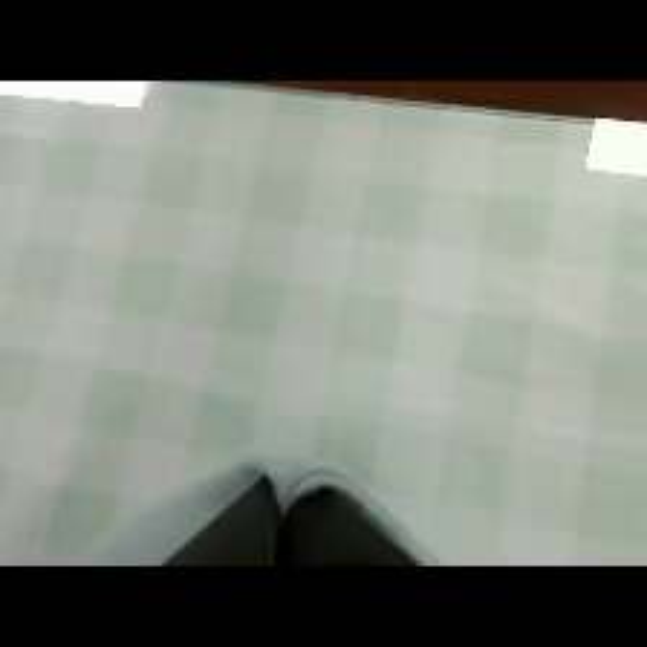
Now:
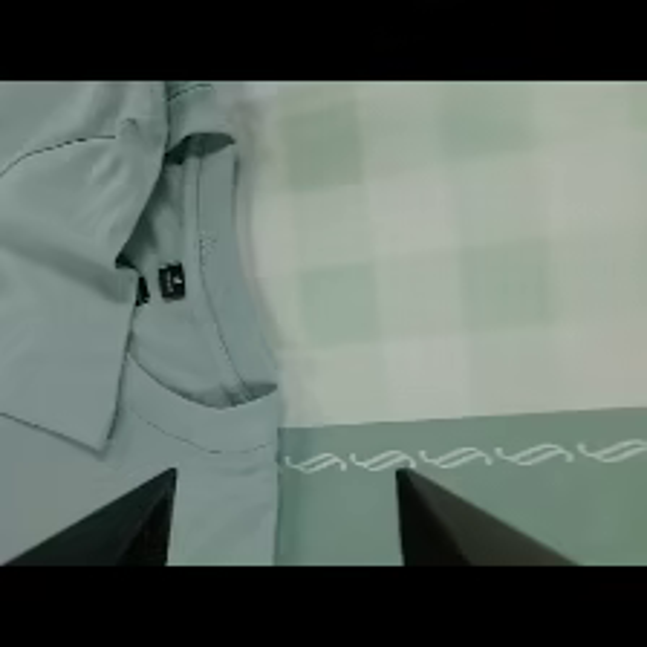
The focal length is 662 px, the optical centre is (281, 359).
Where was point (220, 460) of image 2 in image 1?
out of view
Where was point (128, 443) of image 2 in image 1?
out of view
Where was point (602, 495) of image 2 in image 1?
out of view
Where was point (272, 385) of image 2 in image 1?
out of view
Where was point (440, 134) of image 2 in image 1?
out of view
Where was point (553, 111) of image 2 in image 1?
out of view
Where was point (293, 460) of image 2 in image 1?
out of view
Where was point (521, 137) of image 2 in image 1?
out of view
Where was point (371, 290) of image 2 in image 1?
out of view
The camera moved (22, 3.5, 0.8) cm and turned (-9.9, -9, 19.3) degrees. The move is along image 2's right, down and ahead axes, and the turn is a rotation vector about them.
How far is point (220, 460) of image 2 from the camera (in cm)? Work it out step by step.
In image 1: out of view, so can't triangulate
Depth by eye ~ 37.3 cm
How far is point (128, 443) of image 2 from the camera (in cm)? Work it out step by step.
In image 1: out of view, so can't triangulate
Depth by eye ~ 39.5 cm
